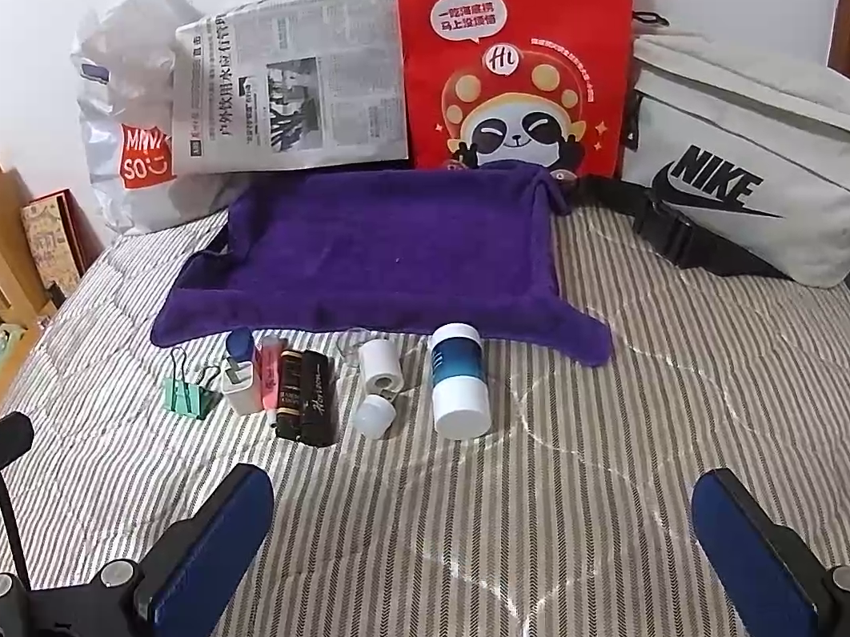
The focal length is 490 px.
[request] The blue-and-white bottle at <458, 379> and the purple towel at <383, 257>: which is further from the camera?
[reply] The purple towel.
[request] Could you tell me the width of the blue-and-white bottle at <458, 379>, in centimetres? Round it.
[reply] Roughly 4 cm.
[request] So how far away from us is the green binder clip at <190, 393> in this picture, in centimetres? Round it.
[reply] Roughly 33 cm.
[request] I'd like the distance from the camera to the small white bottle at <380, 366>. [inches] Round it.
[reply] Roughly 13 in.
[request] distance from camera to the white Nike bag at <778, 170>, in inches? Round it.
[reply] Roughly 14 in.
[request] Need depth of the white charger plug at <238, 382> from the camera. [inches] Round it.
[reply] Roughly 12 in.
